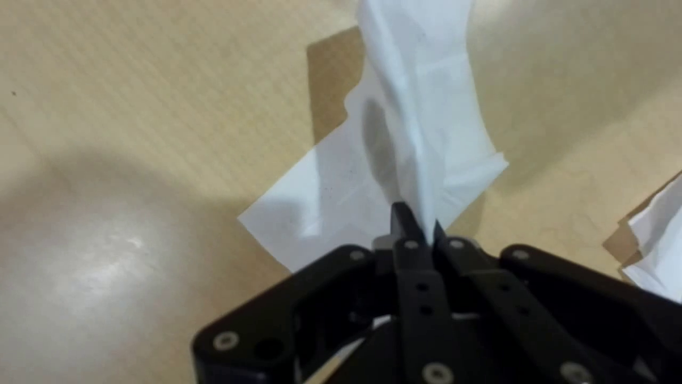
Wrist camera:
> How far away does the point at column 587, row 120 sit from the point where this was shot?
0.216 meters
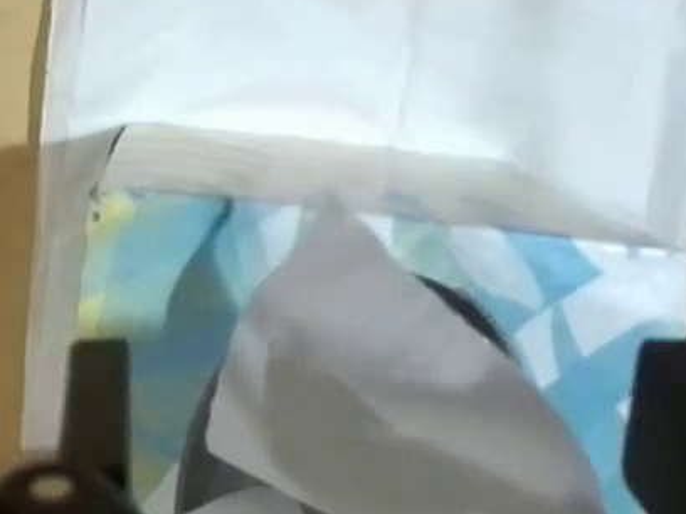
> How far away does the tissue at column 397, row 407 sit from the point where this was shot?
0.188 meters
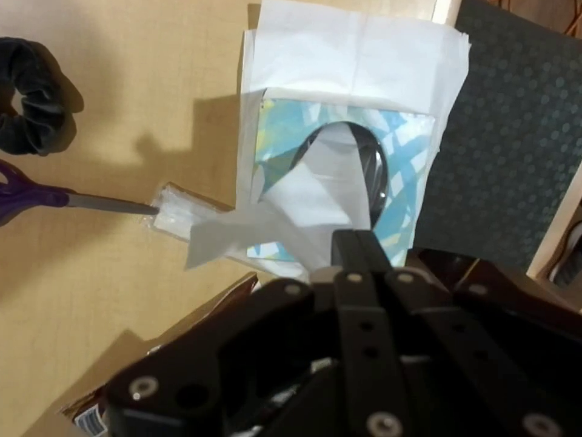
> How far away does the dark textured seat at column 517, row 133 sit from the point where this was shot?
0.722 meters
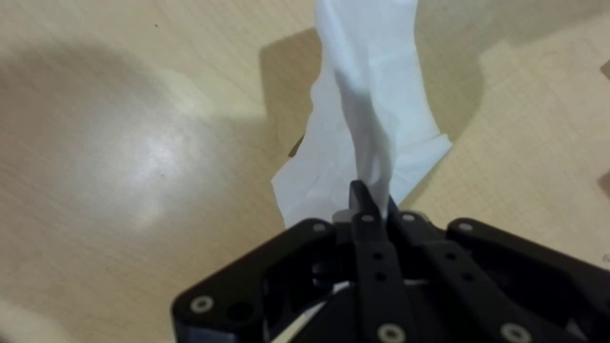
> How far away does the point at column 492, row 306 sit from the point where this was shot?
0.077 meters
